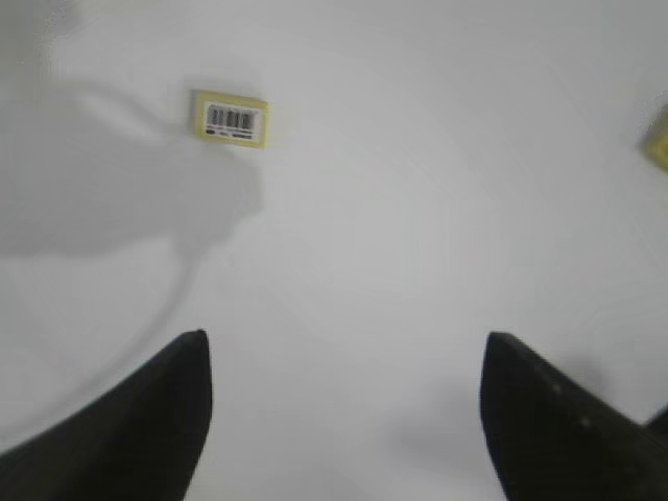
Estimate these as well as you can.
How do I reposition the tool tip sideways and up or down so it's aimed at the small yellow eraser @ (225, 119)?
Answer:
2.1 inches to the left, 1.5 inches up
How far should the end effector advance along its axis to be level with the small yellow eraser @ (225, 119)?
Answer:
5.5 inches
